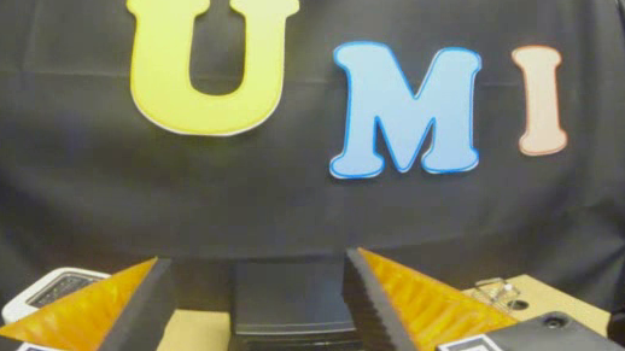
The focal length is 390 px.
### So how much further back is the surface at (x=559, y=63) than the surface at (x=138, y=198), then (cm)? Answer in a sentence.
The surface at (x=559, y=63) is farther by 17 centimeters.

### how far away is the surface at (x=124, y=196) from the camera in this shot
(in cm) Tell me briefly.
Around 73 centimeters.

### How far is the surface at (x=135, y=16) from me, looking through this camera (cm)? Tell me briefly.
Close to 67 centimeters.

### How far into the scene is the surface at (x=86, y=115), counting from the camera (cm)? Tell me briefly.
Depth: 67 centimeters.

